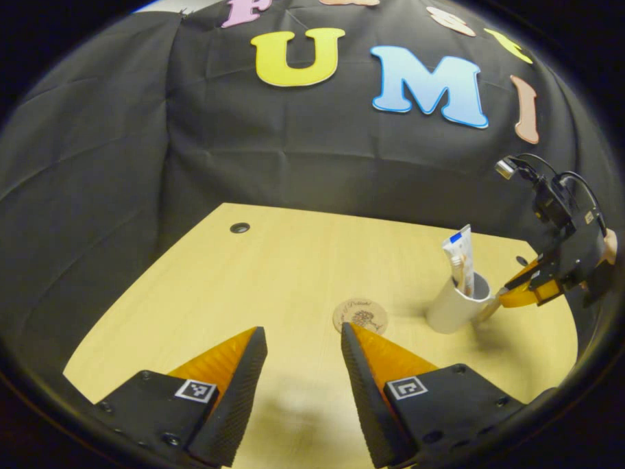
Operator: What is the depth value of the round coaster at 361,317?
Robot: 14.0 inches
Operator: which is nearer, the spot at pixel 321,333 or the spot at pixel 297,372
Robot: The spot at pixel 297,372
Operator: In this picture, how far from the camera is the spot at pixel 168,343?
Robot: 10.2 inches
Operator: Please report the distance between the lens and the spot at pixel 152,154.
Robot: 26.7 inches
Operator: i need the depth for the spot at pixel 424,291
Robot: 16.2 inches
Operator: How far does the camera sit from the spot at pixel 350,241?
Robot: 22.1 inches
